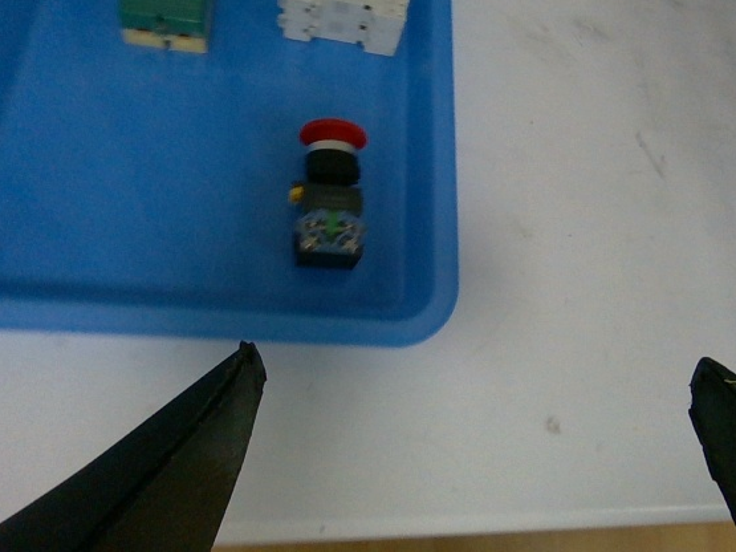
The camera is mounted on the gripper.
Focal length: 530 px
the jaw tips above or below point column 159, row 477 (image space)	above
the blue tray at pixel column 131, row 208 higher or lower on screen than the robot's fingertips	higher
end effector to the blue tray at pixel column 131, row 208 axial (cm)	17.0
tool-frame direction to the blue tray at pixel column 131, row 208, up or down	down
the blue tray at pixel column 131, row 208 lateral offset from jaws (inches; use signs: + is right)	-6.3
